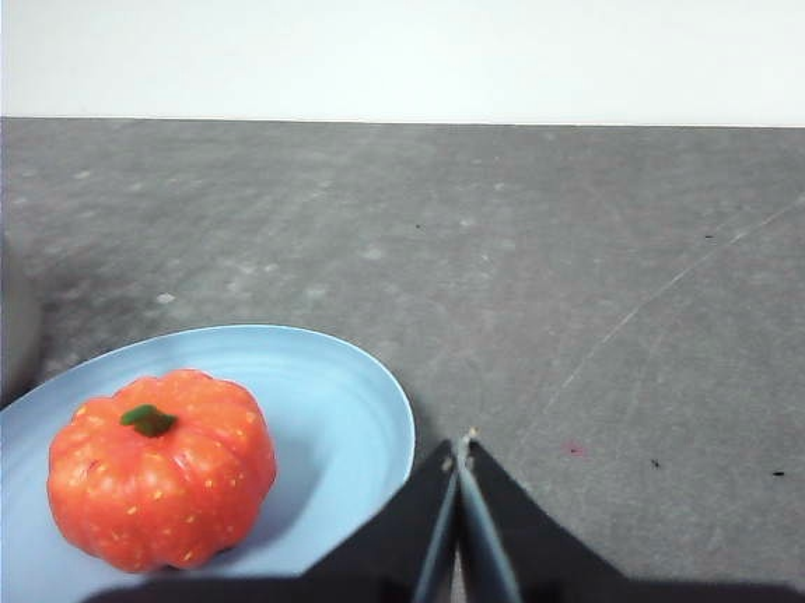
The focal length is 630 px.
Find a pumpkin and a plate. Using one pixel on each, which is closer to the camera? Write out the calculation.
Pumpkin: at (163, 467), depth: about 22.4 cm
Plate: at (338, 412), depth: about 31.9 cm
Compare the depths: 22.4 < 31.9
Closer: pumpkin
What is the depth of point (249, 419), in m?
0.25
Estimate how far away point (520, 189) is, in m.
0.57
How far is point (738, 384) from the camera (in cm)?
33.2
